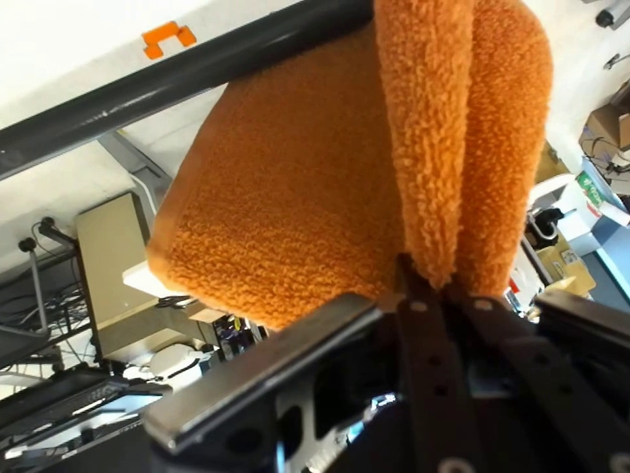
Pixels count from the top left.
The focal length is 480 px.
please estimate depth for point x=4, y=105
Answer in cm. 145.1 centimeters.
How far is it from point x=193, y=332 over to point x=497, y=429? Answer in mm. Close to 1856 millimeters.
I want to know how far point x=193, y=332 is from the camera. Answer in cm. About 184.4 centimeters.
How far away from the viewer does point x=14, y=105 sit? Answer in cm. Around 146.2 centimeters.
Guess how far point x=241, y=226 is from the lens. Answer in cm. I'd say 18.4 centimeters.
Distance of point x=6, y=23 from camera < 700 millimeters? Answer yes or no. No
